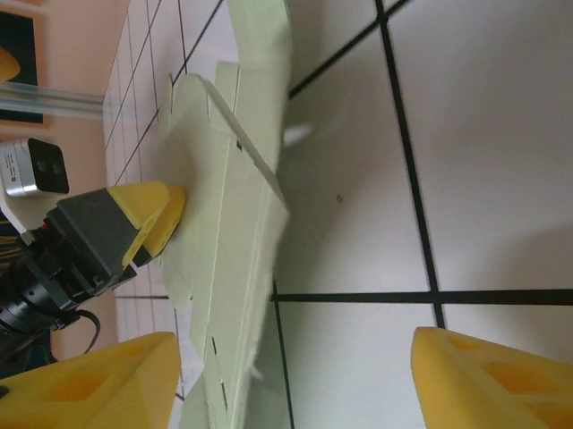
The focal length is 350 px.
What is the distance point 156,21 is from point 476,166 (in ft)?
1.269

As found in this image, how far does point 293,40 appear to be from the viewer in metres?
0.174

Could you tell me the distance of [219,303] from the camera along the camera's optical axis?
9.86 inches

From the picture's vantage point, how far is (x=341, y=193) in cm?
14.9

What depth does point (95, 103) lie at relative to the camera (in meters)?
0.779

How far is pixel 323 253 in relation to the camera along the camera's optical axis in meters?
0.160

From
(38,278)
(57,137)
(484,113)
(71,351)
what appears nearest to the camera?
(484,113)

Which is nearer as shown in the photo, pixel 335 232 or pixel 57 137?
pixel 335 232

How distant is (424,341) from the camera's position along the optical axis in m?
0.084

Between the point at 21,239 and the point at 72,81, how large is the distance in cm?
61.2

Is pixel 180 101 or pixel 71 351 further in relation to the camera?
pixel 71 351

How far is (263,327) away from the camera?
0.209 metres

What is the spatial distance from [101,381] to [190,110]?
26.1 centimetres

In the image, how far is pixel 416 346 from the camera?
90mm

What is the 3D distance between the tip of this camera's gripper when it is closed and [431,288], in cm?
5.2

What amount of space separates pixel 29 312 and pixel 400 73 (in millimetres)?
287

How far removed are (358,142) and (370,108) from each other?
14 mm

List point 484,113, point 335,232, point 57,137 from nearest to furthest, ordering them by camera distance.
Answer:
point 484,113
point 335,232
point 57,137

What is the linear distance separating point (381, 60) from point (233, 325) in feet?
0.579

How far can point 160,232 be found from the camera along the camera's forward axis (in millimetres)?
305

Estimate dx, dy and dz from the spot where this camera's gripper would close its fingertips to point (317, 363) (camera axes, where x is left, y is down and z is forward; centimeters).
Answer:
(-1.3, 3.4, 7.4)

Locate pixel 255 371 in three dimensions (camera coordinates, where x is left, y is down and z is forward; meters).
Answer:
(0.019, 0.095, 0.219)

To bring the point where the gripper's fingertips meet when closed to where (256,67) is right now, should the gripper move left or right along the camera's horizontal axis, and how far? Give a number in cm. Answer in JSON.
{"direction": "left", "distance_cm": 1.9}

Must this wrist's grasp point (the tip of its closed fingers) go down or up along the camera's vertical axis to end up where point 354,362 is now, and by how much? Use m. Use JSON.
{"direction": "down", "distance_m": 0.026}

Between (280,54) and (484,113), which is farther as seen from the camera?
(280,54)

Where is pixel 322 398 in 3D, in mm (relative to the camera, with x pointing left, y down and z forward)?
(-17, 84, 165)

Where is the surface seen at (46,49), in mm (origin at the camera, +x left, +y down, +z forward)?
(418, -294, 609)
